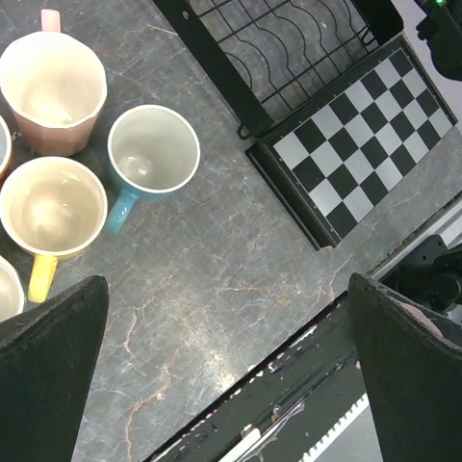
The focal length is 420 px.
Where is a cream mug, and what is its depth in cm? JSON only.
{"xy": [50, 67], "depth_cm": 36.8}
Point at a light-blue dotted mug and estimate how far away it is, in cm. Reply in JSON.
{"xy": [152, 137], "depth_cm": 42.1}
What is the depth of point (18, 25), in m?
0.438
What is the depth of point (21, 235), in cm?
34.2
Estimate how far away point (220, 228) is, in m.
0.492
